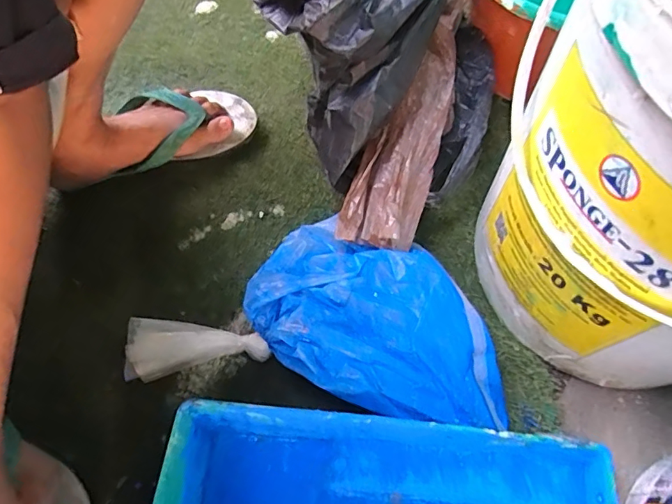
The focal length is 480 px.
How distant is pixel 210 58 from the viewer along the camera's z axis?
63.7cm

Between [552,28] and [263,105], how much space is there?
1.096 ft

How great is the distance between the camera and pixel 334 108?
45.1 cm

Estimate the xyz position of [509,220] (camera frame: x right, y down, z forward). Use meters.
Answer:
(0.144, -0.026, 0.400)

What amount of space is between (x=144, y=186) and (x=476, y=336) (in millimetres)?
398

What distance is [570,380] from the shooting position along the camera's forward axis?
0.46 meters

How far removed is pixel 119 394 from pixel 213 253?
6.49 inches

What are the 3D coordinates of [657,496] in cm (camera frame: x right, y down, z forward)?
(25.4, 19.3, 37.9)

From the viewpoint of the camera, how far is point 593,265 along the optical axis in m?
0.31

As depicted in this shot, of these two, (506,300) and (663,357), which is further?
(506,300)

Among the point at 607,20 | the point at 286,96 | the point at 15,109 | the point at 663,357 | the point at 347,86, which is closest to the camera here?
the point at 607,20

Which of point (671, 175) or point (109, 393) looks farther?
point (109, 393)

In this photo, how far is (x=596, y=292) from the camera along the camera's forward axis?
327 mm

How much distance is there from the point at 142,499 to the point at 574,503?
1.172 ft

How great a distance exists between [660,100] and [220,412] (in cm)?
35.6

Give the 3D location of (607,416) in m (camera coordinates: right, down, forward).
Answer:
(0.253, 0.153, 0.449)

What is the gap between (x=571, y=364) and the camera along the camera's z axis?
1.427 feet

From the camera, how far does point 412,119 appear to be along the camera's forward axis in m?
0.48

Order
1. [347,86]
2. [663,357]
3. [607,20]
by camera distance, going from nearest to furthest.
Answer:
[607,20], [663,357], [347,86]

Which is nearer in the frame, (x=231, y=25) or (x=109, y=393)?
(x=109, y=393)

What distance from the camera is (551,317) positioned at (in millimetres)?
397

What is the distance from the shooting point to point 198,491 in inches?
15.80

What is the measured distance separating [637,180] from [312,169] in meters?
0.37
